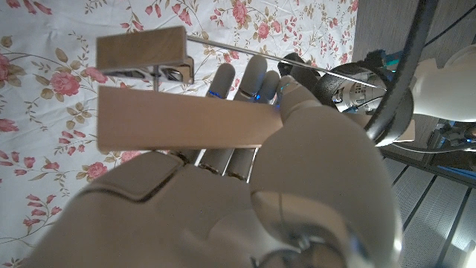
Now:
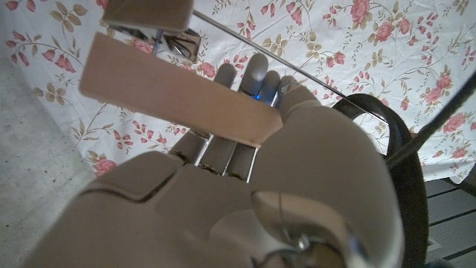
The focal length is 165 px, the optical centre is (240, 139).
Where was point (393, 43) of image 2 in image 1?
[272, 40]
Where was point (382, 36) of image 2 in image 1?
[263, 34]
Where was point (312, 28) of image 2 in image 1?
[203, 28]
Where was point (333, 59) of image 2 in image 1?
[229, 55]
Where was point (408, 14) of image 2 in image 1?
[277, 17]
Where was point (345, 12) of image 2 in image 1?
[228, 14]
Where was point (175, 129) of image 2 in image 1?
[69, 149]
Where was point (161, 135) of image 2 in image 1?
[48, 159]
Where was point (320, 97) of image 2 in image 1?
hidden
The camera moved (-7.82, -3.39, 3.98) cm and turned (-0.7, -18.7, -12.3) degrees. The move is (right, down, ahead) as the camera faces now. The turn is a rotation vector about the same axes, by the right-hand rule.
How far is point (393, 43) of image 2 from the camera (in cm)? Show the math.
In image 1: (272, 40)
Lens distortion: small, but non-square pixels can throw off triangulation
Estimated depth ≈ 50.7 cm
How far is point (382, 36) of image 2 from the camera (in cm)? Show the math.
In image 1: (263, 34)
Lens distortion: small, but non-square pixels can throw off triangulation
Estimated depth ≈ 49.4 cm
